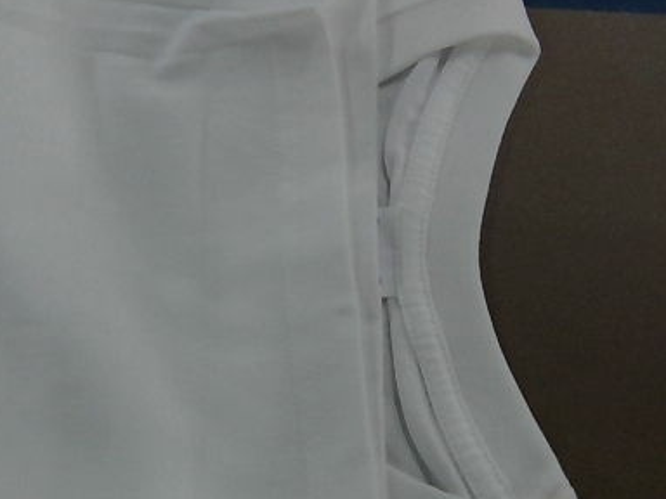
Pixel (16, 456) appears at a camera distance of 26.9 centimeters.
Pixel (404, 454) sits 25.2 centimeters from the camera.
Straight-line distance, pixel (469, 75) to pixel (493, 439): 12.1 centimeters.
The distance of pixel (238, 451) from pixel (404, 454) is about 5.3 centimeters.
